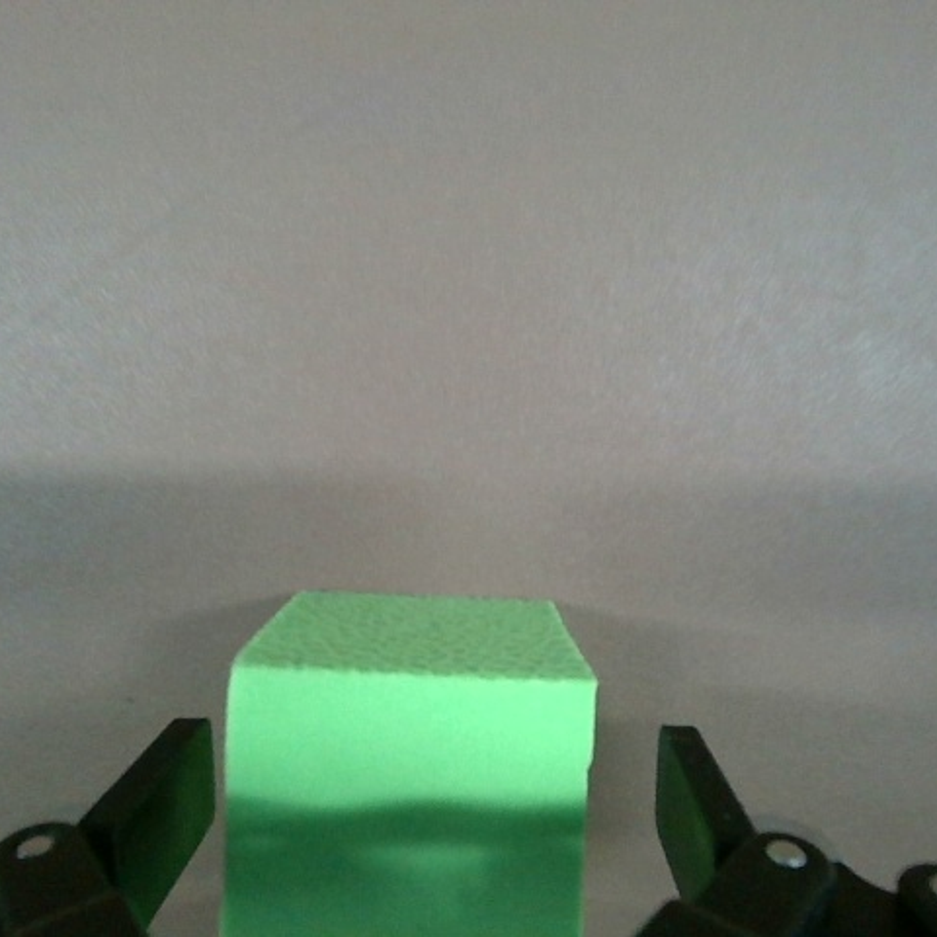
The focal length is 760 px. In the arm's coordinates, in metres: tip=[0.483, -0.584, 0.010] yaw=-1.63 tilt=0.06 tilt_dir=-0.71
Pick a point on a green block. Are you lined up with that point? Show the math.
Green block: pixel (410, 733)
Where the gripper would land: (436, 762)
Error right in the picture ~ -0.001 m
Error up in the picture ~ 0.025 m
Picture right, in the arm's axes = (cos(yaw), sin(yaw)) = (cos(-1.63), sin(-1.63)) = (-0.059, -0.998)
Picture up, in the arm's axes = (-sin(yaw), cos(yaw)) = (0.998, -0.059)
Move = error right * picture right + error up * picture up = -0.001 * (-0.059, -0.998) + 0.025 * (0.998, -0.059) = (0.025, 0.000) m
Goal = tip + move = (0.483, -0.584) + (0.025, 0.000) = (0.508, -0.584) m
Length of the move = sqrt(0.025**2 + 0.000**2) = 0.025 m
Lined up (within 0.02 m)? 0.025 >= 0.02, so no
